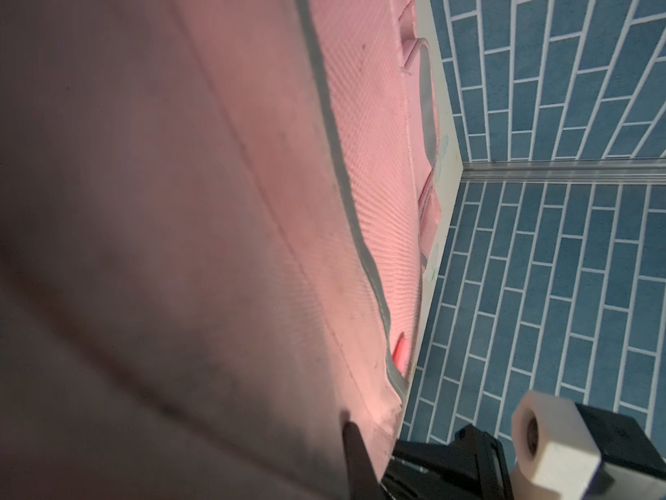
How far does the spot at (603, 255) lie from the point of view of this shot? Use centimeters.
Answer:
56.1
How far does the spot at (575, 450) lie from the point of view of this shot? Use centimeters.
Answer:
10.7
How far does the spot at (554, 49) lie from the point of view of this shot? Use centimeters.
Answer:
42.8
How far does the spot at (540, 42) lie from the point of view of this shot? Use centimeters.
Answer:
42.7
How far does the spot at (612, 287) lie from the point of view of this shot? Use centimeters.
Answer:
53.6
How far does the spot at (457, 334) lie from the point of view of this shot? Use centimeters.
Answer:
65.0
